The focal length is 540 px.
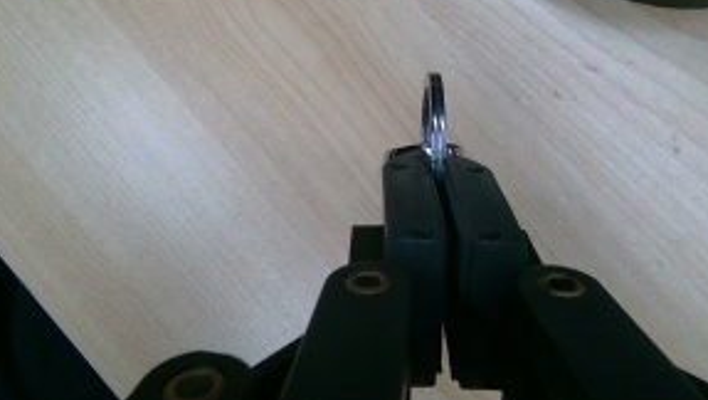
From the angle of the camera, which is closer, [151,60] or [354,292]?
[354,292]

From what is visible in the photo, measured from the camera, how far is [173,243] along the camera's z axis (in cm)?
20.5

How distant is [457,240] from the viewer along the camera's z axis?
0.274 ft

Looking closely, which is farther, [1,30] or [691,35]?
[1,30]

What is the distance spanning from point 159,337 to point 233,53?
0.11m

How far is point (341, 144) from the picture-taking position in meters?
0.20

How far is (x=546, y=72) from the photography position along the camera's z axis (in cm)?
19.1

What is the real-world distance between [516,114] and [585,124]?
2.5 centimetres

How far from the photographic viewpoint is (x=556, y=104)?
19.0 centimetres

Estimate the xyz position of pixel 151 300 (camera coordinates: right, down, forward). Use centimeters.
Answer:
(-7.5, 3.7, 20.5)

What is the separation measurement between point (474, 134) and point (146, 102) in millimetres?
124

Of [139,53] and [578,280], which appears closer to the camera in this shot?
[578,280]

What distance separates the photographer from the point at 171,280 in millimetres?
204

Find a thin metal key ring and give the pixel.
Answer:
(435,117)

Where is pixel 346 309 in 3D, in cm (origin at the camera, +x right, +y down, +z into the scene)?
(-0.1, 1.4, 7.0)

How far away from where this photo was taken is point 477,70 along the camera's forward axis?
0.636 feet

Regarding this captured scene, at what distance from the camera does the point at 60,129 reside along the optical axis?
211mm
